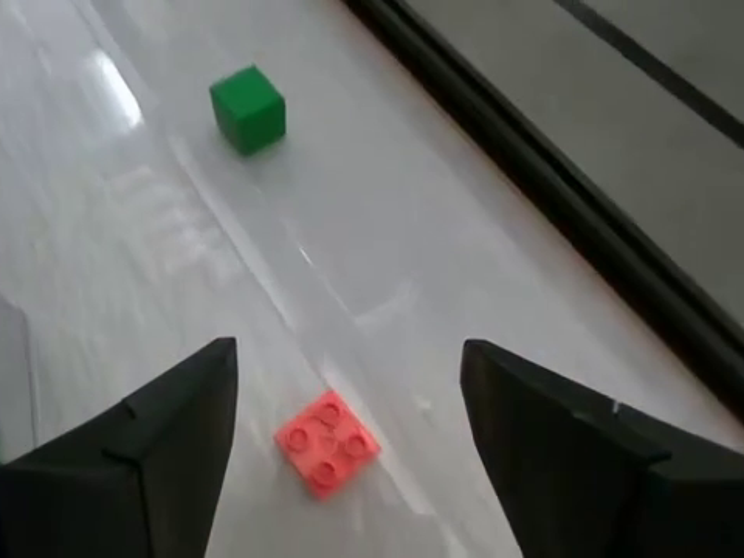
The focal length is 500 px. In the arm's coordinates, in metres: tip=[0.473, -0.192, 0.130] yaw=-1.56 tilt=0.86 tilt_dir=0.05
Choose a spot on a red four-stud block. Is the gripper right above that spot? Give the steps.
Red four-stud block: at (327, 442)
Going straight down, the gripper lands at: (338, 452)
Offset right in the picture ≈ -0.005 m
Offset up in the picture ≈ 0.004 m
Picture right, in the arm's axes = (cos(yaw), sin(yaw)) = (cos(-1.56), sin(-1.56)) = (0.011, -1.000)
Picture up, in the arm's axes = (-sin(yaw), cos(yaw)) = (1.000, 0.011)
Move = offset right × picture right + offset up × picture up = -0.005 × (0.011, -1.000) + 0.004 × (1.000, 0.011) = (0.004, 0.005) m
Goal = tip + move = (0.473, -0.192) + (0.004, 0.005) = (0.477, -0.187) m
Distance to move = √(0.004² + 0.005²) = 0.006 m
Lined up (within 0.02 m)? 0.006 < 0.02, so yes
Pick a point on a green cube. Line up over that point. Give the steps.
Green cube: at (248, 107)
Going straight down, the gripper lands at: (338, 452)
Offset right in the picture ≈ -0.043 m
Offset up in the picture ≈ 0.173 m
Picture right, in the arm's axes = (cos(yaw), sin(yaw)) = (cos(-1.56), sin(-1.56)) = (0.011, -1.000)
Picture up, in the arm's axes = (-sin(yaw), cos(yaw)) = (1.000, 0.011)
Move = offset right × picture right + offset up × picture up = -0.043 × (0.011, -1.000) + 0.173 × (1.000, 0.011) = (0.173, 0.045) m
Goal = tip + move = (0.473, -0.192) + (0.173, 0.045) = (0.646, -0.147) m
Distance to move = √(0.173² + 0.045²) = 0.179 m
Already lined up (within 0.02 m)? 0.179 ≥ 0.02, so no
